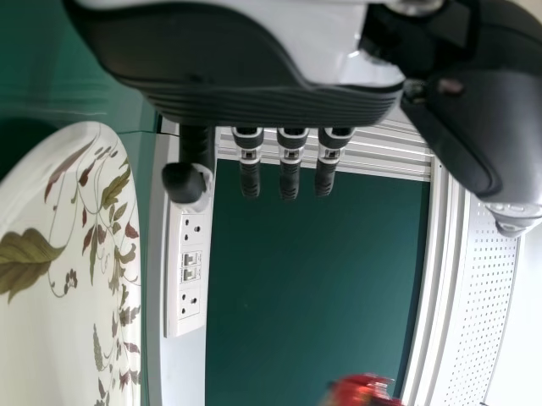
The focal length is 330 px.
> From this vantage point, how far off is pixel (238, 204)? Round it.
21 in.
